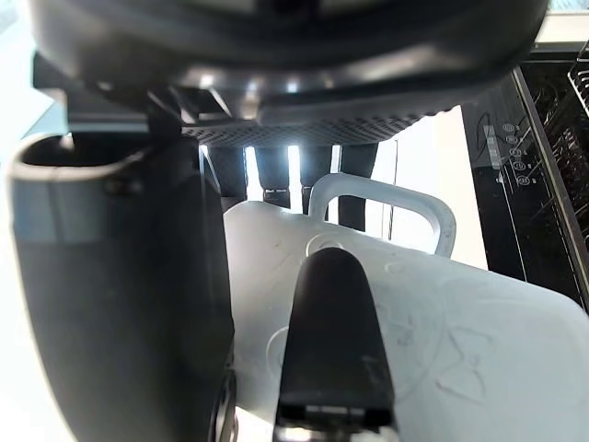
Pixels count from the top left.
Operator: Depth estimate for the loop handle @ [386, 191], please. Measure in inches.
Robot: 4.6 inches
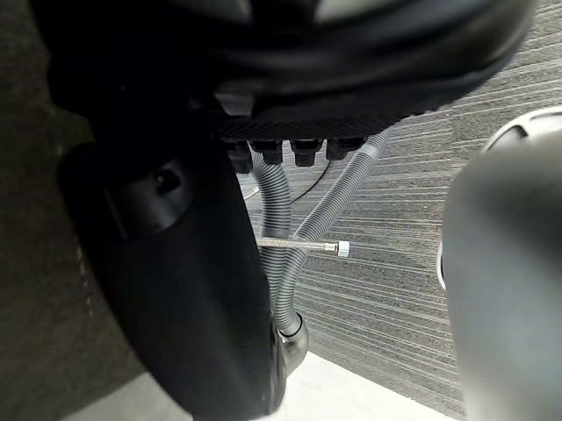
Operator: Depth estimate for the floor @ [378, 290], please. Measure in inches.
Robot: 28.4 inches
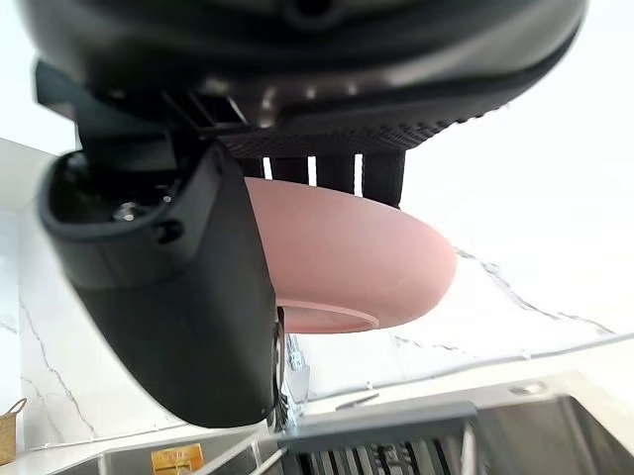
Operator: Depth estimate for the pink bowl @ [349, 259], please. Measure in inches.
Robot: 3.1 inches
